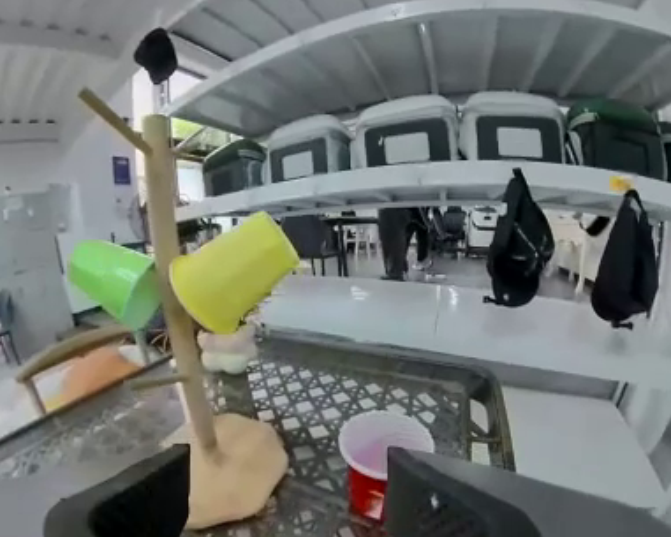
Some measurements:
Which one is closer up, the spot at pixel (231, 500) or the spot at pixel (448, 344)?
the spot at pixel (231, 500)
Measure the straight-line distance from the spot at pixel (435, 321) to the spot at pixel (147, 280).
about 69.5 cm
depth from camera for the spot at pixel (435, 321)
about 71.3 cm
